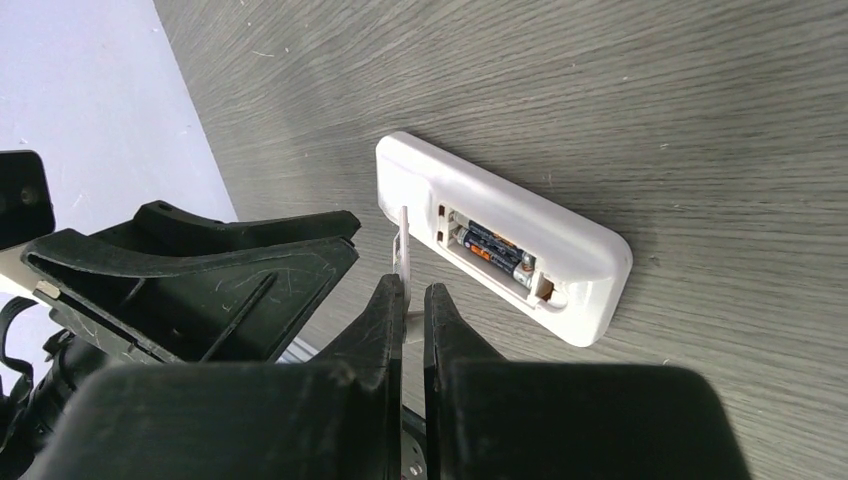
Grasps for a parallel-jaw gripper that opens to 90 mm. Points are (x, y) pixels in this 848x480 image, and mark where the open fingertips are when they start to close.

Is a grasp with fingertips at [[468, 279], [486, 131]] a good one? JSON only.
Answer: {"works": true}

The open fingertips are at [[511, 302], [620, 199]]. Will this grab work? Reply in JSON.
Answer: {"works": true}

